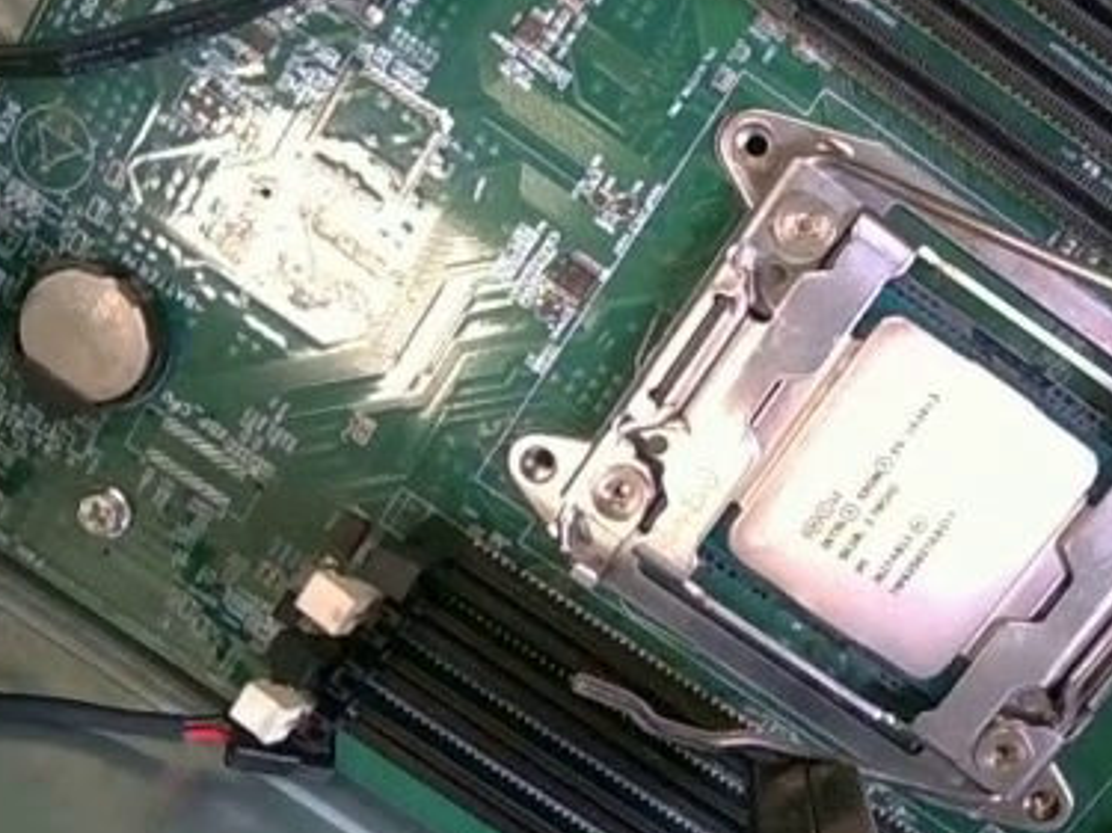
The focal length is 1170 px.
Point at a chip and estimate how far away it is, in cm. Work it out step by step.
Pixel: (897, 532)
Edge pixels: (826, 620), (999, 384)
Size in the image = sqrt((999 - 826)**2 + (620 - 384)**2) = 293 px
True size ~ 4.1 cm
Distance = focal length * true size / size in the image = 1170 * 4.1 / 293 = 16.4 cm
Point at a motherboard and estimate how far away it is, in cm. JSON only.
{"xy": [974, 283], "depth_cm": 16.0}
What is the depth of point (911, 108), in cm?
15.9
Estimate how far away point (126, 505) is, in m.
0.181
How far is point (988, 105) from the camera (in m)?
0.158
